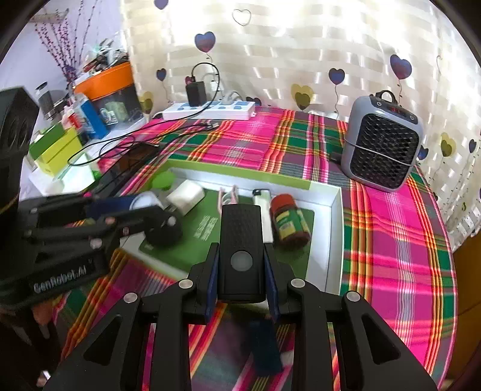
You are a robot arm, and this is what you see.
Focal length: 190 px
I'm about to grab the red-lidded jar. How wide is it? No need to be exact.
3 centimeters

Where along the depth axis is the red-lidded jar, counting from the camera? No need to be exact.
17 centimeters

